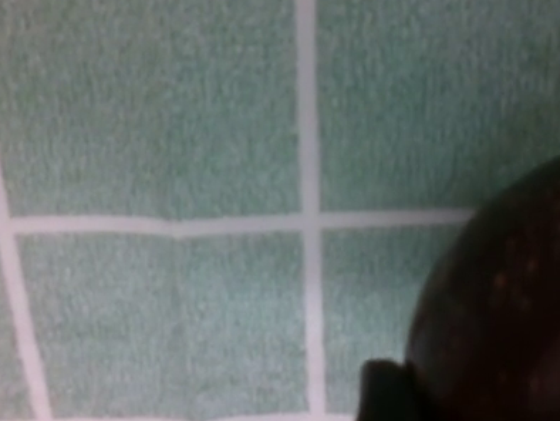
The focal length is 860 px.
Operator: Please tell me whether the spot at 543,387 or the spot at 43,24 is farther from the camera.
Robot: spot at 43,24
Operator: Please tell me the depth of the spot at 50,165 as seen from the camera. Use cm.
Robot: 13.6
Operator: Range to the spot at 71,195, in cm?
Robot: 13.9
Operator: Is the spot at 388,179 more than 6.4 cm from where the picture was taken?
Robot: Yes.
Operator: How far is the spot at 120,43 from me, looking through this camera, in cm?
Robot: 12.7
